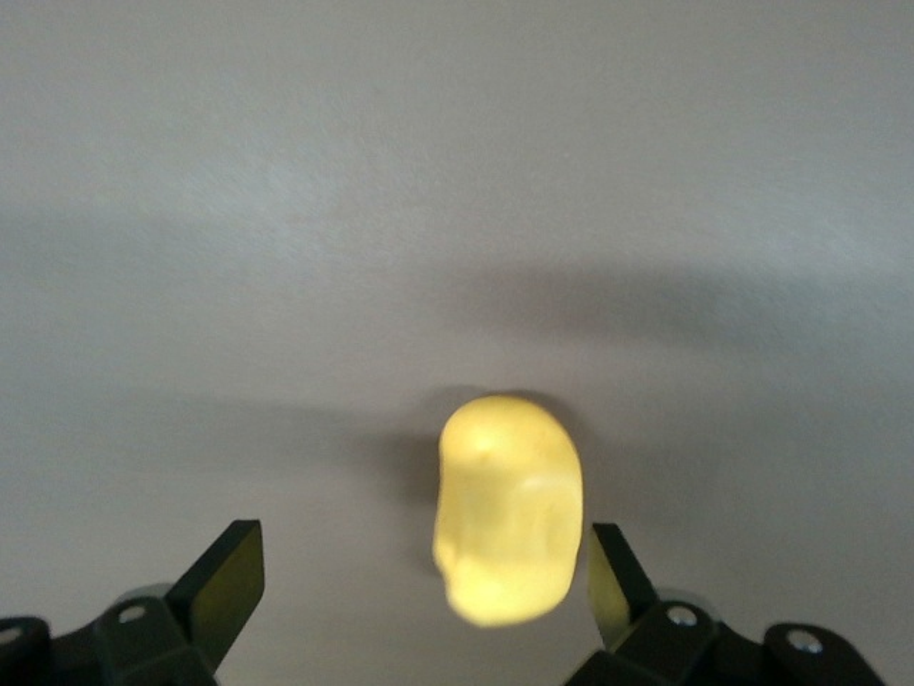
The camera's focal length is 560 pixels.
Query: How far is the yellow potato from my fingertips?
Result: 3.5 centimetres
